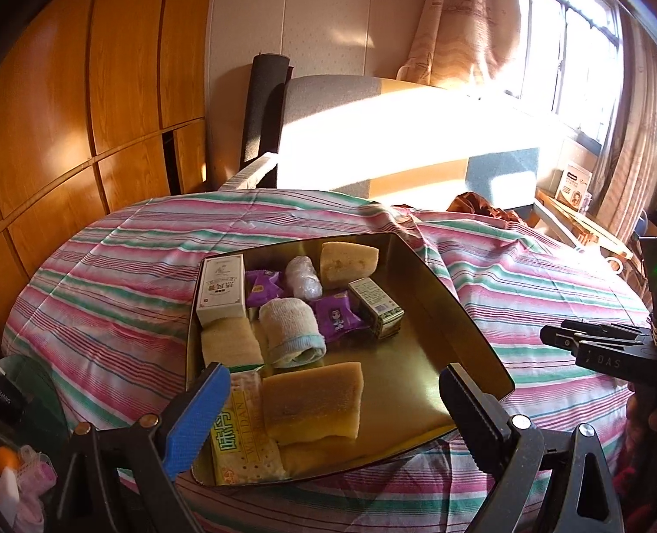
[INFO] viewer distance to the gold metal tray @ x=444, y=314: 11.3 in
[INFO] depth of the rolled towel @ x=292, y=331: 9.5 in
[INFO] d(the gold metal tray @ x=444, y=314, the cracker pack @ x=245, y=444): 9.8 in
[INFO] the rolled towel @ x=292, y=331 to the small green-white carton @ x=376, y=308 straight line: 3.8 in
[INFO] Distance (the spot at pixel x=228, y=152, the spot at pixel x=474, y=326): 55.2 in
[INFO] direct distance the white box @ x=219, y=288–the spot at pixel x=397, y=121: 36.7 in
[INFO] estimated depth of the white box @ x=219, y=288: 10.8 in
